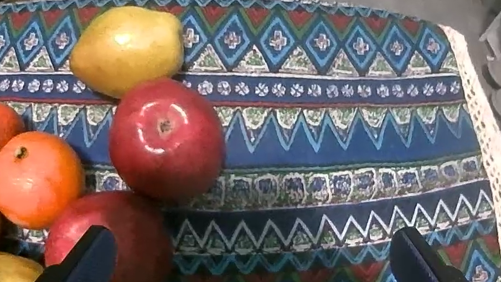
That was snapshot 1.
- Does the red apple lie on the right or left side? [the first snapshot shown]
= left
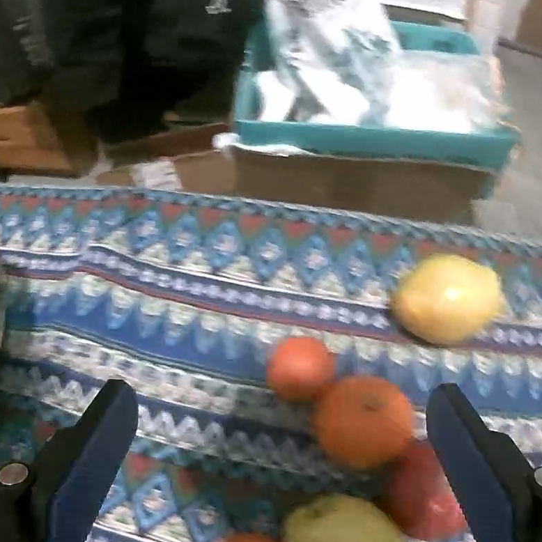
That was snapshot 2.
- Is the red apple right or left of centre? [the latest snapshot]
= right
